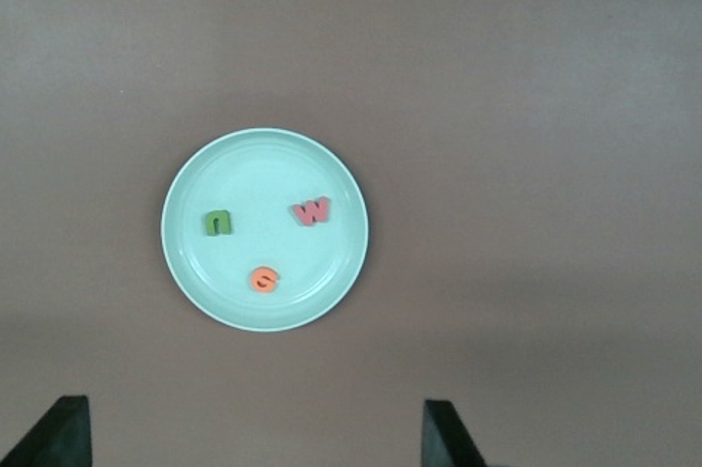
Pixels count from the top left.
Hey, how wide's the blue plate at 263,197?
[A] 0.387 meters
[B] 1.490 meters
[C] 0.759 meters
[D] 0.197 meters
[D]
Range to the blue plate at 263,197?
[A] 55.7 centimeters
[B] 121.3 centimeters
[A]
